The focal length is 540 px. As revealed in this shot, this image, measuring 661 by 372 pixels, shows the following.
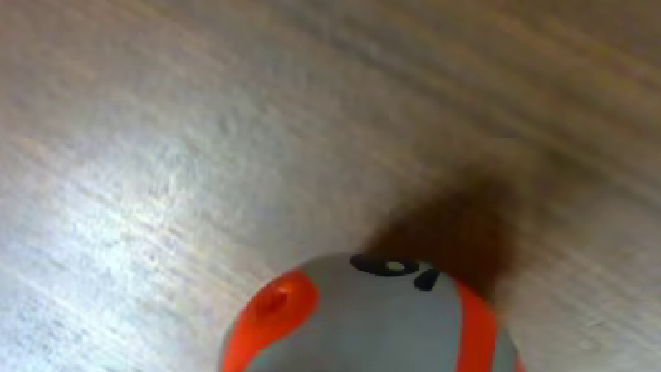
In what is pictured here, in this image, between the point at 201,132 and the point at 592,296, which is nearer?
the point at 592,296

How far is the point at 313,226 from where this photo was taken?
0.424 ft

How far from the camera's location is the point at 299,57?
0.389 ft

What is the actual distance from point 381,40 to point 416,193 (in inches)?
1.28

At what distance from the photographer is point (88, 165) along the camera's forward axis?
0.496 feet

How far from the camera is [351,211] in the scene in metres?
0.124

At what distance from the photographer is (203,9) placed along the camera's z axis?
12.4 centimetres

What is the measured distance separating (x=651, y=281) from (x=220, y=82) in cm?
10.3

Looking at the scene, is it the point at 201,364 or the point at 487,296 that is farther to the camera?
the point at 201,364

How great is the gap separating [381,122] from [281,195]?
0.102ft

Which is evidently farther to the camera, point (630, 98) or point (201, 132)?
point (201, 132)

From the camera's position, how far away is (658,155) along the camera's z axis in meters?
0.096

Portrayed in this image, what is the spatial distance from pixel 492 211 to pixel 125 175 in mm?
95

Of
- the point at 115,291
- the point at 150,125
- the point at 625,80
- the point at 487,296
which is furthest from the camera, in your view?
the point at 115,291

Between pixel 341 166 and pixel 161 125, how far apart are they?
1.86 inches

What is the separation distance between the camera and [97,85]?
14.2 centimetres

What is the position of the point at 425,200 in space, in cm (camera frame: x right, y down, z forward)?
(2.1, 0.3, 11.7)

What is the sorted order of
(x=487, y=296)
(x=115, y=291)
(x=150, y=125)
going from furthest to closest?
(x=115, y=291) → (x=150, y=125) → (x=487, y=296)

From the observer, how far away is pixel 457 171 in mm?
112

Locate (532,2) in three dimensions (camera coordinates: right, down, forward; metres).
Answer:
(0.037, -0.034, 0.097)

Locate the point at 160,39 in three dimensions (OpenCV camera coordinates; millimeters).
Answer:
(-38, -33, 130)

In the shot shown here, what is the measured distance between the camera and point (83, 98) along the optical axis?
145mm

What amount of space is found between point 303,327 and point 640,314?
0.074m
